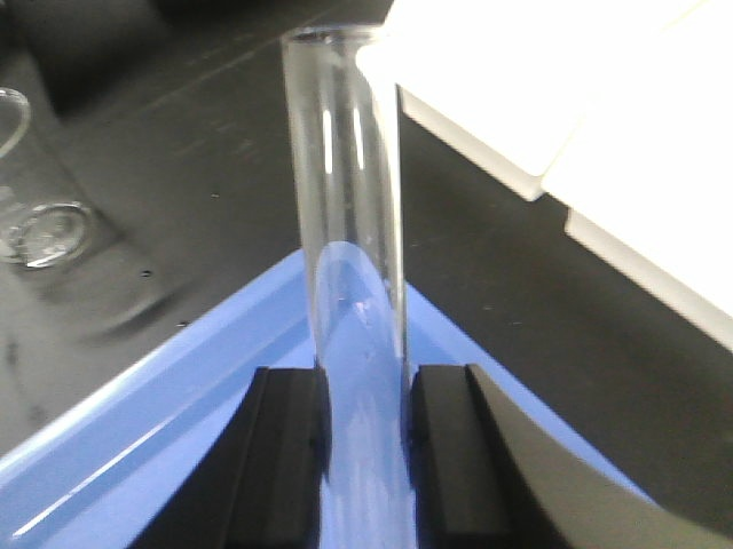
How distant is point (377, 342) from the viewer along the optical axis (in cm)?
11.2

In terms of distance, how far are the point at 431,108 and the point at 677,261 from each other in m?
0.193

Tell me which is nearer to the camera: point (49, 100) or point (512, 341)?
point (512, 341)

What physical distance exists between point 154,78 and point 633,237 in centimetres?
41.0

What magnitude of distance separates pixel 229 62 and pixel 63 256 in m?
0.228

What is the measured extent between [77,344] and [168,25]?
339 millimetres

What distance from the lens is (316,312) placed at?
0.115 m

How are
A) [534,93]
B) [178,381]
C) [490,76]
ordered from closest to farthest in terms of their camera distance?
[178,381]
[534,93]
[490,76]

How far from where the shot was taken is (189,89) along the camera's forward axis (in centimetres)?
48.9

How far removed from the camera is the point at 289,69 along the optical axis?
0.327 ft

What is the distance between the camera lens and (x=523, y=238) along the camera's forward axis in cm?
38.3

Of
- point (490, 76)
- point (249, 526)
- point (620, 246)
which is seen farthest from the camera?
point (490, 76)

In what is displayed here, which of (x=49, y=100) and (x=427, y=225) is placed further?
(x=49, y=100)

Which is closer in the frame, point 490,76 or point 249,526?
point 249,526

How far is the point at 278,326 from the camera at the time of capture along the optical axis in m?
0.345

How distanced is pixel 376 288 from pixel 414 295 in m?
0.223

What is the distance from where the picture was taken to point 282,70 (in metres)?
0.503

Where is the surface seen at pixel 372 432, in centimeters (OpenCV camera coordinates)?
(0.1, 3.4, 11.1)

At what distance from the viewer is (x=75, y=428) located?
0.943ft

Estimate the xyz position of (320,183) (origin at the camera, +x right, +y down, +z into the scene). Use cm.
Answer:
(-0.9, -1.4, 10.4)

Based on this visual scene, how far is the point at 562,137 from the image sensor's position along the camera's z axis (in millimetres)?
329

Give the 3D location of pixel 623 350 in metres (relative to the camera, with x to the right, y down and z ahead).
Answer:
(0.146, 0.053, 0.332)

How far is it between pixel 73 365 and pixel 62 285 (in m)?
0.063
